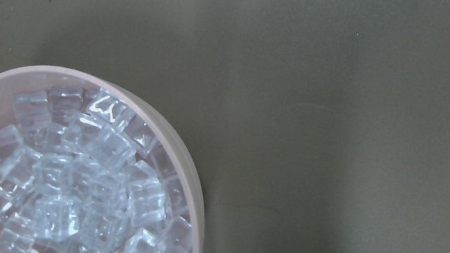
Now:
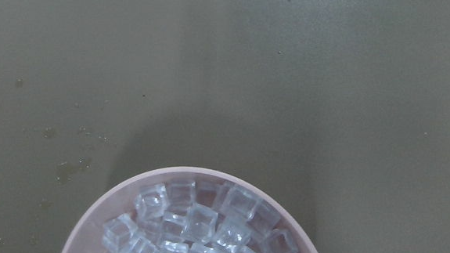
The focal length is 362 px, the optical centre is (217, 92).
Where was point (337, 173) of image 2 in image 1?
[255, 84]
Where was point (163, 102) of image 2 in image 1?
[69, 7]
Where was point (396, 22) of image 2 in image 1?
out of view
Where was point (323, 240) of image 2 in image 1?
[236, 158]
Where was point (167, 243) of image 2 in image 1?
[53, 155]
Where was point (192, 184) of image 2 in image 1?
[77, 92]
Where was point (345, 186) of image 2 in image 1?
[263, 99]
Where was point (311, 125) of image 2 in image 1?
[228, 29]
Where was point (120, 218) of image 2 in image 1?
[4, 129]
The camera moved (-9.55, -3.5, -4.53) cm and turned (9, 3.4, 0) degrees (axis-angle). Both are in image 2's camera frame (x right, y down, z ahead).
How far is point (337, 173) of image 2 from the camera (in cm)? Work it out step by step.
Match in image 1: (255, 84)
Lens distortion: small
Without the rotation = (255, 84) rotated by (-9, -3.4, 0) degrees = (234, 141)
Parallax in x = 234 − 337 = -103 px
Pixels from centre = 234 − 217 = 17 px
Depth = (focal length × move right − pixels from centre × move ahead) / parallax = (362 × (-9.55) − 17 × (-4.53)) / (-103) = (-3457.1 − (-77.01)) / (-103) = -3380.09 / (-103) = 32.8 cm
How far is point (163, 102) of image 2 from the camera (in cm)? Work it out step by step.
Match in image 1: (69, 7)
Lens distortion: small
Without the rotation = (69, 7) rotated by (-9, -3.4, 0) degrees = (47, 64)
Parallax in x = 47 − 163 = -116 px
Pixels from centre = 47 − 217 = -170 px
Depth = (focal length × move right − pixels from centre × move ahead) / parallax = (362 × (-9.55) − (-170) × (-4.53)) / (-116) = (-3457.1 − 770.1) / (-116) = -4227.2 / (-116) = 36.4 cm
